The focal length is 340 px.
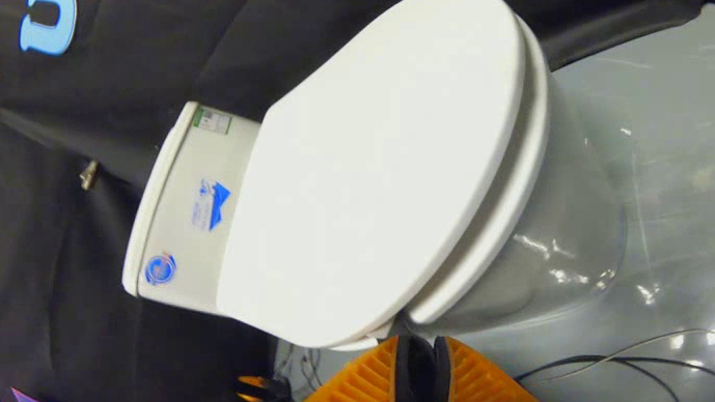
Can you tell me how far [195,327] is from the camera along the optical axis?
3.875ft

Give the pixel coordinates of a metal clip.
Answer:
(88, 175)

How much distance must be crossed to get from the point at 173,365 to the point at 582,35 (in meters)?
1.68

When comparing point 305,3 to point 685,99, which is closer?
point 685,99

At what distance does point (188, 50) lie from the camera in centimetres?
63.7

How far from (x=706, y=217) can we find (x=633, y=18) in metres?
0.43

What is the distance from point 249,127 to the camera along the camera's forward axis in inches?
23.68

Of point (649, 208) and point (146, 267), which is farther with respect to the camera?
point (146, 267)

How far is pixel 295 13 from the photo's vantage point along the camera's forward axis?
1.793ft

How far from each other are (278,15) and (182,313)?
1.22 metres

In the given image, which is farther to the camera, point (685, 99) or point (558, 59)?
point (558, 59)

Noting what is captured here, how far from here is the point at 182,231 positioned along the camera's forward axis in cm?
47.2

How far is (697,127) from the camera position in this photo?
0.27m

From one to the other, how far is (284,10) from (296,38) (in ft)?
0.26

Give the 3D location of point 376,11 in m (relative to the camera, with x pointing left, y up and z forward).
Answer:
(-0.016, 0.392, 0.528)

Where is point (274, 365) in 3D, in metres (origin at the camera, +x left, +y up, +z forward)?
(0.418, -0.848, 1.368)

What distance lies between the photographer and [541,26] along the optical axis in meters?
0.49

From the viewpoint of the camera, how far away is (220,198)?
20.66 inches
